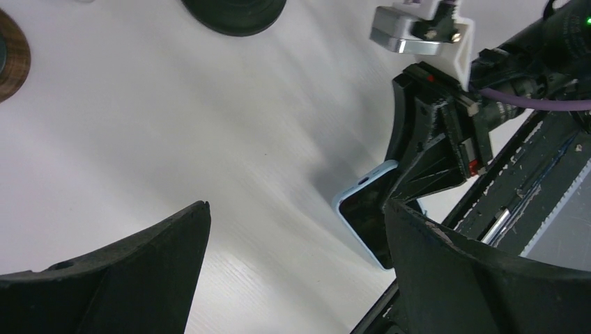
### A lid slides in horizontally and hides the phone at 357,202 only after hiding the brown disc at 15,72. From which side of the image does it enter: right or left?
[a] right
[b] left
[b]

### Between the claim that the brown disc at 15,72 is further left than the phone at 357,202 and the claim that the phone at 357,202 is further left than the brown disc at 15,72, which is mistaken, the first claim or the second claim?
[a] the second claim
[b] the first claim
[a]

